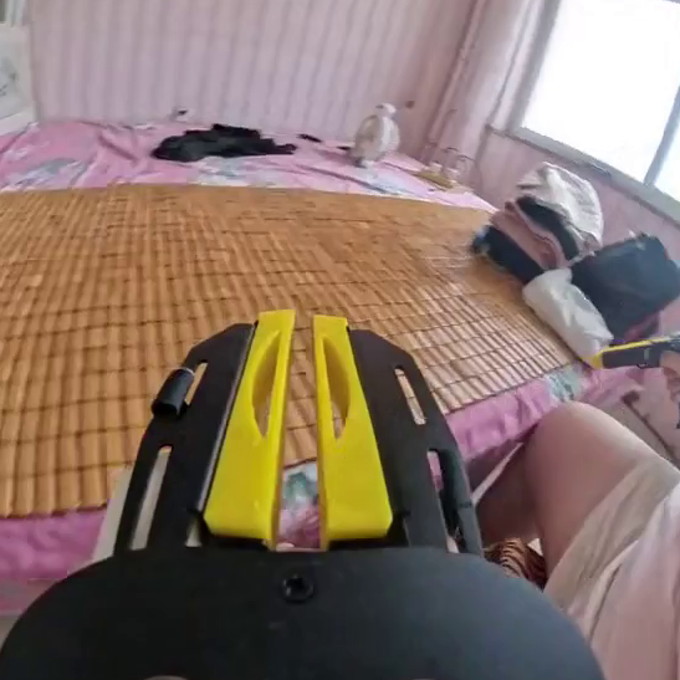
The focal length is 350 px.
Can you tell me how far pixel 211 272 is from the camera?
696mm

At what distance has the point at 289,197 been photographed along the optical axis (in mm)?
1159

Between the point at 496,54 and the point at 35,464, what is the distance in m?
3.33

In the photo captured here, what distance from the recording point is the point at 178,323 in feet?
1.84

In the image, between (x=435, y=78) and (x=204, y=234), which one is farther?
(x=435, y=78)

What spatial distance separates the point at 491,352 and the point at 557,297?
0.39 meters

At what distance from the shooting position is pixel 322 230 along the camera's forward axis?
3.266ft

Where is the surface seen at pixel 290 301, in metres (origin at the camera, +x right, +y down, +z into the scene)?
(-0.099, -0.076, 0.690)

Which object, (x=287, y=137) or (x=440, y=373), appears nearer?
(x=440, y=373)

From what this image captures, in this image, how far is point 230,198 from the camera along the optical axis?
1.03 m

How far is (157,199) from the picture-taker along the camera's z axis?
35.43 inches

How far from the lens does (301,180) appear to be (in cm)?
134.4

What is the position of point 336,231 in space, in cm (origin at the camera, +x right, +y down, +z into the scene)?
(-0.8, -32.4, 102.2)

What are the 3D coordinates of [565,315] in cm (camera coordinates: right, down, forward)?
(65.2, -6.1, 90.1)

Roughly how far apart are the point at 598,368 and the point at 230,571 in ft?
3.64

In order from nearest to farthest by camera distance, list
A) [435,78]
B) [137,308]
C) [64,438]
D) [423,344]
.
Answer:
1. [64,438]
2. [137,308]
3. [423,344]
4. [435,78]

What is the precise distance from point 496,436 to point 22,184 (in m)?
1.55

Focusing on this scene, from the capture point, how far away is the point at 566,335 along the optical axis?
2.921 feet

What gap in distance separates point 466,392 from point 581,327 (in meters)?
0.53

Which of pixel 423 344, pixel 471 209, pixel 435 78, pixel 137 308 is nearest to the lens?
pixel 137 308

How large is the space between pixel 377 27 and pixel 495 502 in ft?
9.61

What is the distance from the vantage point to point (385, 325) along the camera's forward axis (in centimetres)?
71.8

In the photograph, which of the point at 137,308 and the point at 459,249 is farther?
the point at 459,249
